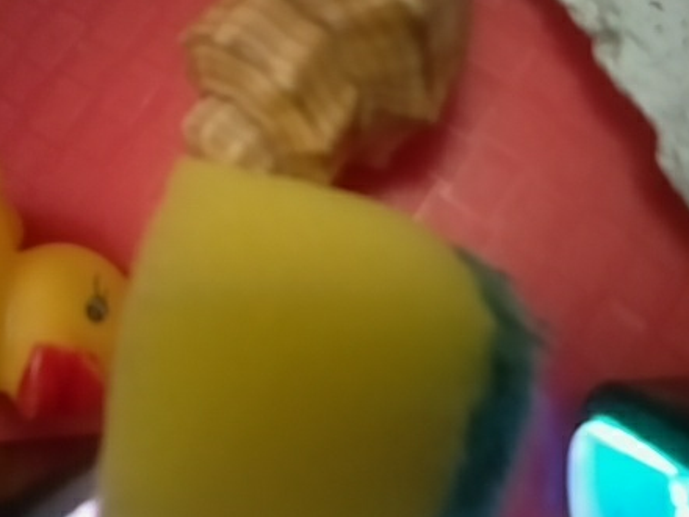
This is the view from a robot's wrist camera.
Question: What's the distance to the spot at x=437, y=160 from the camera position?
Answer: 7.2 cm.

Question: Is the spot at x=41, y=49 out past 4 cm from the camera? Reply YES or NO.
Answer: YES.

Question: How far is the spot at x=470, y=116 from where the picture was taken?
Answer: 7.2 cm.

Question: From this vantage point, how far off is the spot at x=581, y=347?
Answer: 6.7 cm.

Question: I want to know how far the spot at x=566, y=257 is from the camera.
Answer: 6.9 cm.

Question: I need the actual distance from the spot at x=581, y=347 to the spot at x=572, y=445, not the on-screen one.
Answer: 1.3 cm.

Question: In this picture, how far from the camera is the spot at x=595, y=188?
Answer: 6.9 cm.

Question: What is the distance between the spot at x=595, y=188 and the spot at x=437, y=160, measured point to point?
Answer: 2.2 cm.

